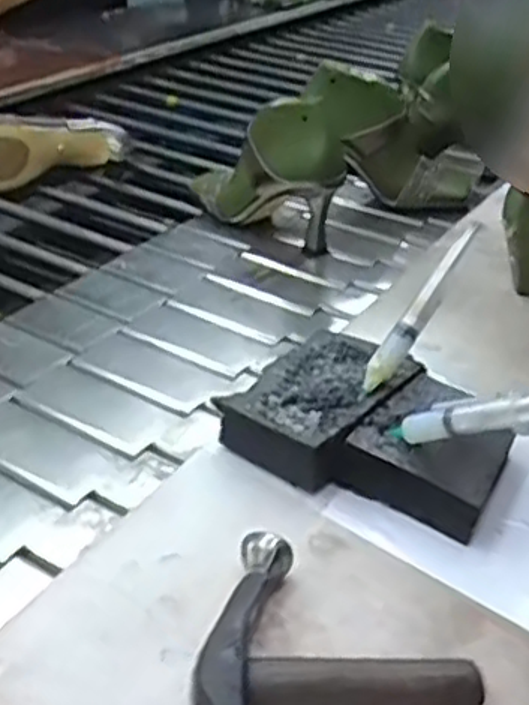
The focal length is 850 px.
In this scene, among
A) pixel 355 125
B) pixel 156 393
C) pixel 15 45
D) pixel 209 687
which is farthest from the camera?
pixel 15 45

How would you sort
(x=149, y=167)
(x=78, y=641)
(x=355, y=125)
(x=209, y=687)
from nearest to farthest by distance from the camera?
1. (x=209, y=687)
2. (x=78, y=641)
3. (x=355, y=125)
4. (x=149, y=167)

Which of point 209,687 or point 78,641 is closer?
point 209,687

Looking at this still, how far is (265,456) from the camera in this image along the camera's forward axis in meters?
0.515

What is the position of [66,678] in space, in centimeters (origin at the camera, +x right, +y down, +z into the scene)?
(-9.2, 15.2, 39.2)

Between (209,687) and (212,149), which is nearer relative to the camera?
(209,687)

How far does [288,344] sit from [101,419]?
0.642ft

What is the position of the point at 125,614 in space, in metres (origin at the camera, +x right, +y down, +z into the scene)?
(-0.070, 0.132, 0.424)

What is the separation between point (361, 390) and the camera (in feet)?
1.776

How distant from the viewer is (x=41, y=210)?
97.7 cm

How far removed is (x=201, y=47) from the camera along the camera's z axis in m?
1.653

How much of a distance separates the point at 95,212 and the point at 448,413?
2.082ft

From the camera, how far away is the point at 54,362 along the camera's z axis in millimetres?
717

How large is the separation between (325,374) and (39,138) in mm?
614

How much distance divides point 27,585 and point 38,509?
6.6 cm

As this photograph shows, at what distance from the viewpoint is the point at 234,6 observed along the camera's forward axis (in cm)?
194.2

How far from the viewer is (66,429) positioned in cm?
63.6

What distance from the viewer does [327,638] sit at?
42.0 cm

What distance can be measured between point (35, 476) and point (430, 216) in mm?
609

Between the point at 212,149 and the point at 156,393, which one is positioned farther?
the point at 212,149

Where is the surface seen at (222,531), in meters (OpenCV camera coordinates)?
(-0.024, 0.102, 0.477)

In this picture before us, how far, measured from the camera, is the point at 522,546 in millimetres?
482

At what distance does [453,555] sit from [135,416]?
0.285 m
